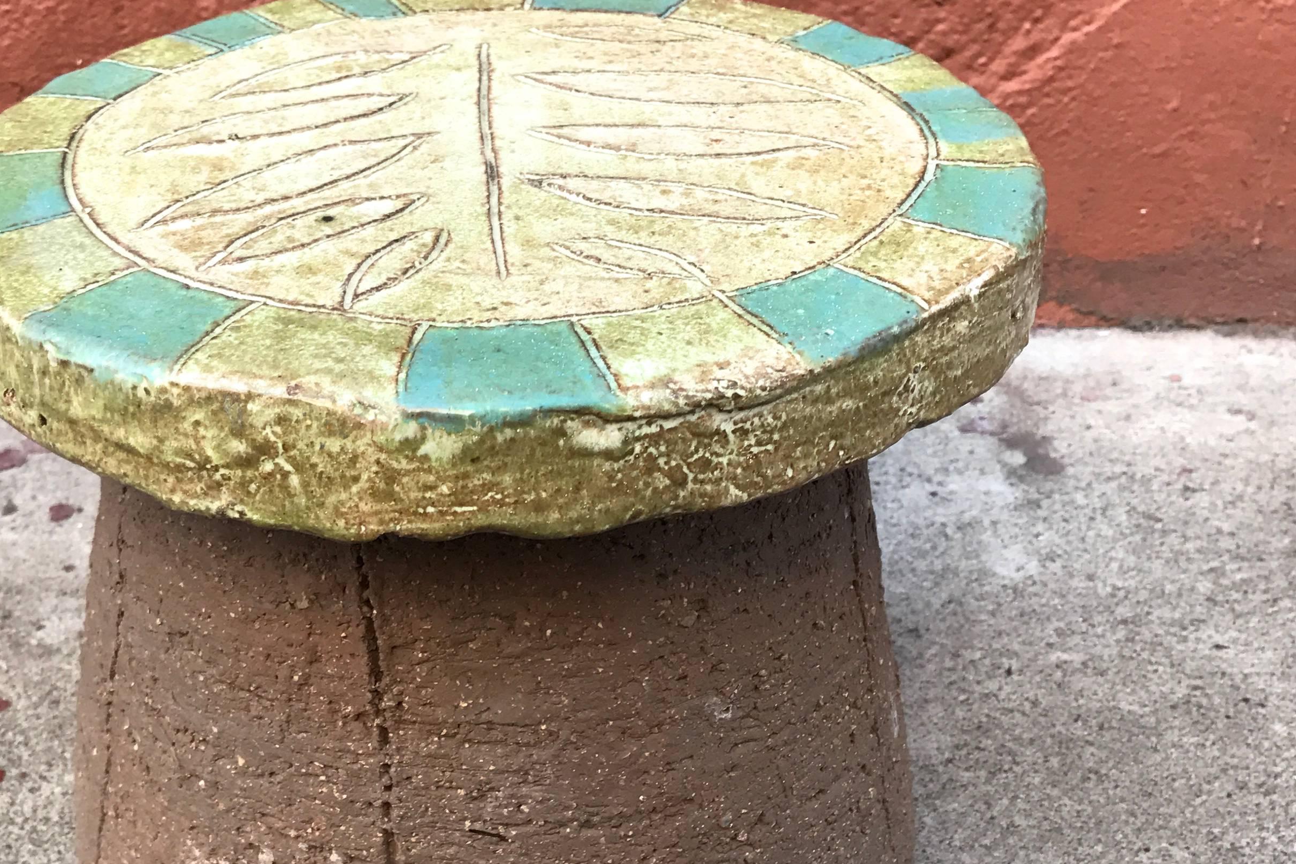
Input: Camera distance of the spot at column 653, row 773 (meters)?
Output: 0.838 m
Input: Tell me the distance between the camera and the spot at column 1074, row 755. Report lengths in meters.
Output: 1.103 m
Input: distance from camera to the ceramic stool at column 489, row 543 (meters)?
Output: 0.792 m
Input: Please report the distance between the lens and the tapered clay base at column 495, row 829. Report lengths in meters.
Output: 0.837 m
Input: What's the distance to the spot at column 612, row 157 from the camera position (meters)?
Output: 0.855 m
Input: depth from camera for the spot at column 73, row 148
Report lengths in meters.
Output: 0.884 m
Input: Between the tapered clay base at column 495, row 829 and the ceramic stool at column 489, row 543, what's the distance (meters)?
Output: 0.103 m
